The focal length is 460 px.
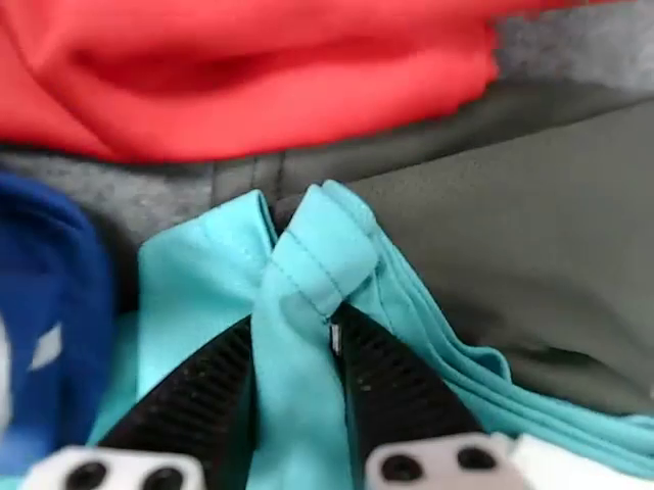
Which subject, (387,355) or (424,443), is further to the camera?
(387,355)

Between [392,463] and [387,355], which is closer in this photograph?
[392,463]

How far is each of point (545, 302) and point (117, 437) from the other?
4.24 inches

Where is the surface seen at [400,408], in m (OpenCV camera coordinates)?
(0.016, 0.032, 0.088)

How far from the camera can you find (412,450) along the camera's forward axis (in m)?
0.074

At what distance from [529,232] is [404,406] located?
0.063 meters

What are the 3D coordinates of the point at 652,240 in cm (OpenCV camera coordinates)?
(8.8, 0.0, 12.2)

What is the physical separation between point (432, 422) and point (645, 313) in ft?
0.263

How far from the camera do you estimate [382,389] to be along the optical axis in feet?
0.304

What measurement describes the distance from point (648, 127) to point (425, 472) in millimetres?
102

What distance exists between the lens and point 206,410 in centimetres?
8.9

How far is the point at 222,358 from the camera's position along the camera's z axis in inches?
4.04

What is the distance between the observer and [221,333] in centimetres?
11.0

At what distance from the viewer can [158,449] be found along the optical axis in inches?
3.15

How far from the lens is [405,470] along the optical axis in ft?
0.240

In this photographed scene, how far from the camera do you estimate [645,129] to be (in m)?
0.116

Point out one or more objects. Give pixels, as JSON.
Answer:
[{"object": "olive shirt", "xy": [511, 204]}, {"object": "teal shirt", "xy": [312, 246]}, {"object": "red shirt", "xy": [257, 61]}]
